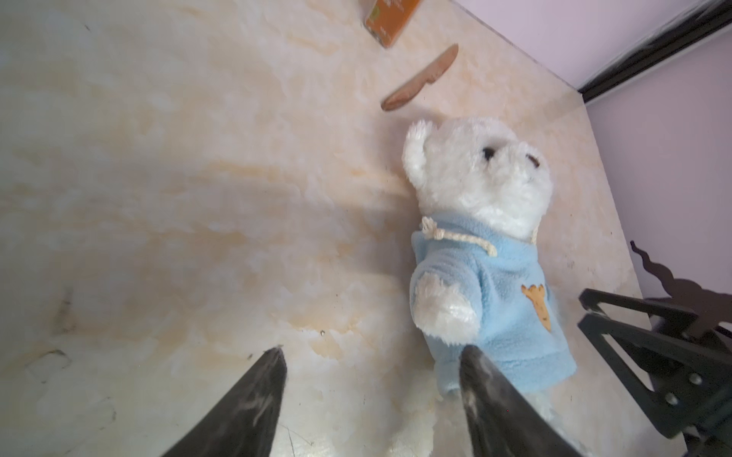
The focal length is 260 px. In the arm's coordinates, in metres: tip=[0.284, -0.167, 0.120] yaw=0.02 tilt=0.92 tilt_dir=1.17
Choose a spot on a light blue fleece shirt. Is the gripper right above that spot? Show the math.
Light blue fleece shirt: pixel (530, 351)
Spot straight below the gripper: (294, 341)
Gap right in the picture ~ 0.121 m
Gap up in the picture ~ -0.004 m
Picture right, in the arm's axes = (cos(yaw), sin(yaw)) = (cos(0.02), sin(0.02)) = (1.000, 0.020)
Picture up, in the arm's axes = (-sin(yaw), cos(yaw)) = (-0.020, 1.000)
Move = gap right * picture right + gap up * picture up = 0.121 * (1.000, 0.020) + (-0.004) * (-0.020, 1.000) = (0.121, -0.002) m
Goal = tip + move = (0.284, -0.167) + (0.121, -0.002) = (0.405, -0.169) m
Length of the move = sqrt(0.121**2 + (-0.002)**2) = 0.121 m
Lined up (within 0.02 m)? 0.121 >= 0.02, so no
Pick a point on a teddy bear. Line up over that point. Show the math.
Teddy bear: pixel (479, 176)
Spot straight below the gripper: (294, 341)
Gap right in the picture ~ 0.110 m
Gap up in the picture ~ 0.111 m
Picture right, in the arm's axes = (cos(yaw), sin(yaw)) = (cos(0.02), sin(0.02)) = (1.000, 0.020)
Picture up, in the arm's axes = (-sin(yaw), cos(yaw)) = (-0.020, 1.000)
Move = gap right * picture right + gap up * picture up = 0.110 * (1.000, 0.020) + 0.111 * (-0.020, 1.000) = (0.108, 0.113) m
Goal = tip + move = (0.284, -0.167) + (0.108, 0.113) = (0.392, -0.054) m
Length of the move = sqrt(0.108**2 + 0.113**2) = 0.156 m
Already lined up (within 0.02 m)? 0.156 >= 0.02, so no
